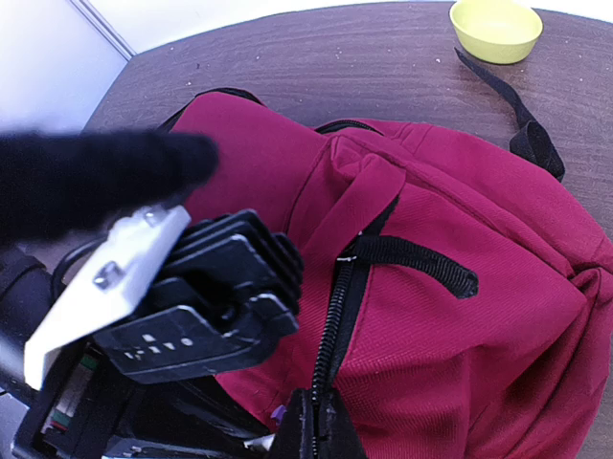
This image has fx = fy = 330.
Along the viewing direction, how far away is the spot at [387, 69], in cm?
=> approx. 36.5 cm
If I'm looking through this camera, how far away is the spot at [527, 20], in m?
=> approx. 0.281 m
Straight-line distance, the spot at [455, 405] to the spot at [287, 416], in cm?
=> approx. 7.3 cm
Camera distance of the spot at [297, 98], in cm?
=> approx. 39.4 cm
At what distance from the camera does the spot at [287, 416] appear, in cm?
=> approx. 7.4 cm
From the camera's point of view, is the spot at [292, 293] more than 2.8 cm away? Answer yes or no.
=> yes
